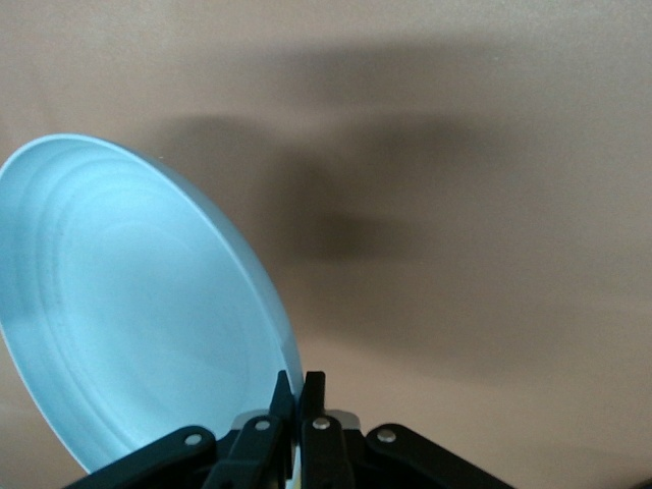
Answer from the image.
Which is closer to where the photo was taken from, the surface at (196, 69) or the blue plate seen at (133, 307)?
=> The blue plate seen at (133, 307) sits closer.
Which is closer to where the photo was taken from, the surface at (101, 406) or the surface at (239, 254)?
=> The surface at (239, 254) sits closer.
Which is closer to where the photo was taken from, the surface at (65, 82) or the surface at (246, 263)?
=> The surface at (246, 263) sits closer.
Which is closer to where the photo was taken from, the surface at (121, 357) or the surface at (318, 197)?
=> The surface at (121, 357) sits closer.
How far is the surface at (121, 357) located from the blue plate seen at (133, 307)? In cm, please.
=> About 3.7 cm.
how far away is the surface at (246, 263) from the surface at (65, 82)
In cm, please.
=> Close to 26.8 cm.
